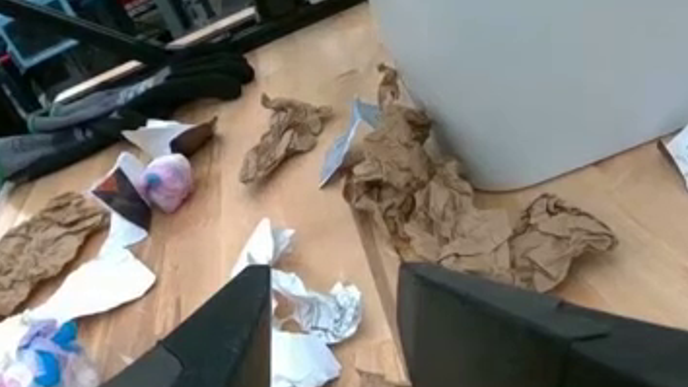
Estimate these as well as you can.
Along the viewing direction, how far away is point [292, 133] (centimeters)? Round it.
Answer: 50 centimeters.
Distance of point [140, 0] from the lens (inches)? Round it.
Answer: 109 inches.
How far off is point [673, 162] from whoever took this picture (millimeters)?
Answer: 332 millimeters.
